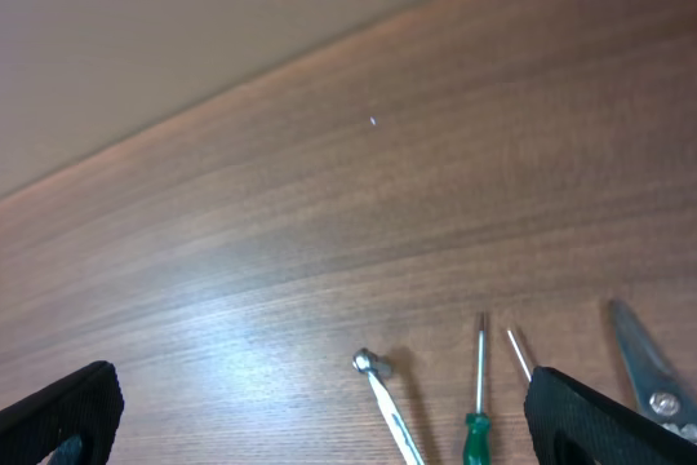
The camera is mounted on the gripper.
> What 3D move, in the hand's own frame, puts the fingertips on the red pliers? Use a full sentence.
The hand-frame displacement from the fingertips to the red pliers is 18.6 cm right, 10.8 cm down and 9.3 cm forward.
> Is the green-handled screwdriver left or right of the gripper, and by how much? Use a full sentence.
For the fingers to line up with the green-handled screwdriver, the hand should shift 9.5 cm right.
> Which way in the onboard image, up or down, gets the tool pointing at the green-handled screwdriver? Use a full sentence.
Judging by the wrist camera, the tool tip reaches alignment with the green-handled screwdriver by moving down.
